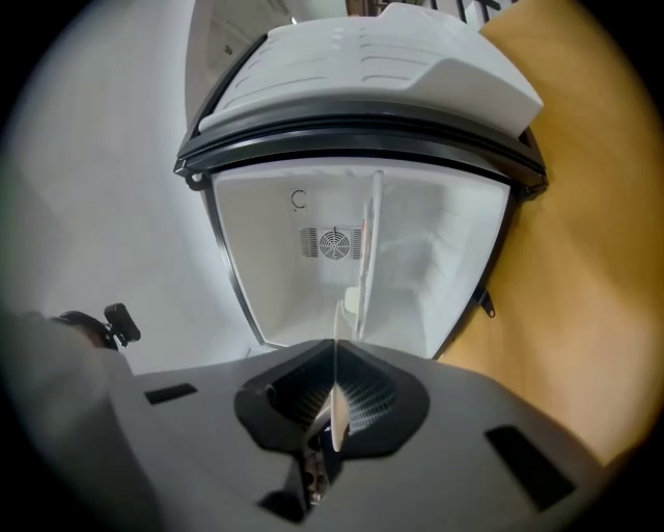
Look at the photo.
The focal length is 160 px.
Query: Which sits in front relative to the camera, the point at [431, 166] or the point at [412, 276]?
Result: The point at [431, 166]
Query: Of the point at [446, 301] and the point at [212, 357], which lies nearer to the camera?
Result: The point at [446, 301]
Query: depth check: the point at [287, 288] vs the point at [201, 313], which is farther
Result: The point at [201, 313]
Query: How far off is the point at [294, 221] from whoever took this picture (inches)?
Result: 16.1 inches
